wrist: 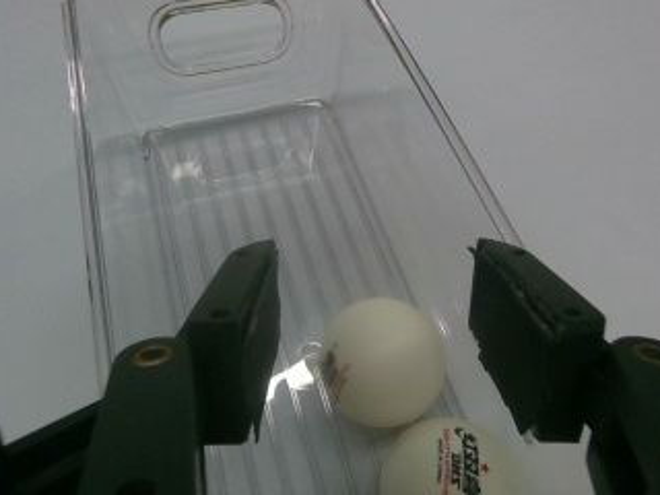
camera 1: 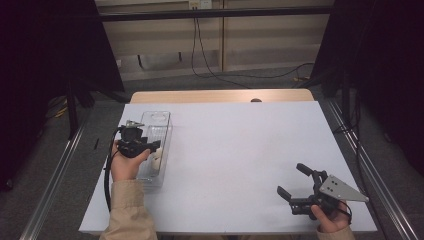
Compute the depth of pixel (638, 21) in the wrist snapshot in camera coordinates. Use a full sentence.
The range from the camera to pixel (638, 21) in the wrist snapshot is 275 mm.
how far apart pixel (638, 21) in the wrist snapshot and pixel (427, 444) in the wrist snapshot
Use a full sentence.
From pixel (638, 21) in the wrist snapshot to pixel (427, 444) in the wrist snapshot it is 297 mm.
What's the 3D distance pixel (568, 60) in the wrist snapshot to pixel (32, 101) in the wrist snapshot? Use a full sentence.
As the crow flies, pixel (568, 60) in the wrist snapshot to pixel (32, 101) in the wrist snapshot is 285 mm.
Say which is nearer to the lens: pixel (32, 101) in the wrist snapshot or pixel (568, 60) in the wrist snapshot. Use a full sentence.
Of pixel (568, 60) in the wrist snapshot and pixel (32, 101) in the wrist snapshot, the one nearer the lens is pixel (32, 101) in the wrist snapshot.
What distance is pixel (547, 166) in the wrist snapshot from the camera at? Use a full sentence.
The distance between the lens and pixel (547, 166) in the wrist snapshot is 218 mm.
